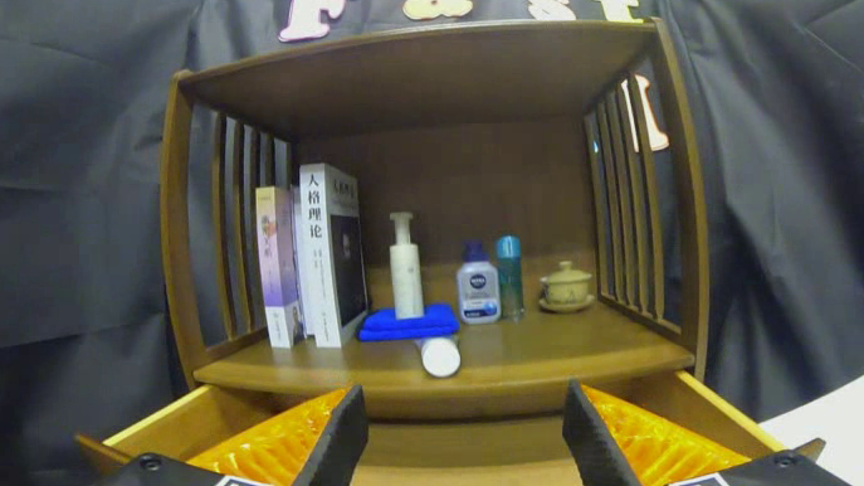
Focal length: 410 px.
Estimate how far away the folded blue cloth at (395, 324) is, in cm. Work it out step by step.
True size: about 13.2 cm
Edge pixels: (360, 328), (457, 319)
Size in pixels = sqrt((457 - 360)^2 + (328 - 319)^2) = 97 px
Distance = focal length * true size / size in pixels = 410 * 13.2 / 97 = 55.8 cm
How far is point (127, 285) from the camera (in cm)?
70.2
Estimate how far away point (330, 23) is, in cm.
111.6
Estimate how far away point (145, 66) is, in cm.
82.2
